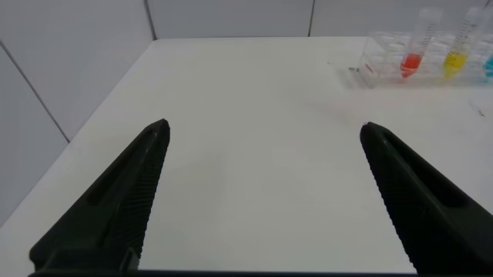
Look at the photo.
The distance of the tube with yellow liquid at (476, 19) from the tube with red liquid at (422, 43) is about 7.1 centimeters.
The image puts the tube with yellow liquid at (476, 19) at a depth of 38.0 centimeters.
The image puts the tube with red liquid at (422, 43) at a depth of 41.1 centimeters.
